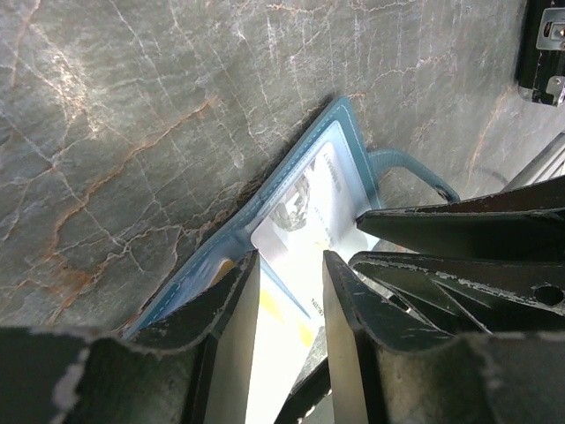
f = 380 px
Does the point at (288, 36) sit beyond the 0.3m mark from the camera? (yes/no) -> No.
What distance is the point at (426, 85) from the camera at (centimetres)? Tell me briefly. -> Along the camera's viewing axis, the point at (426, 85) is 21.2cm out.
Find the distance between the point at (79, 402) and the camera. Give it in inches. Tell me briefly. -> From where the picture was taken, the point at (79, 402) is about 1.2in away.
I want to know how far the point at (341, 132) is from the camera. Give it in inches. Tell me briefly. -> The z-distance from the camera to the point at (341, 132) is 6.4in.
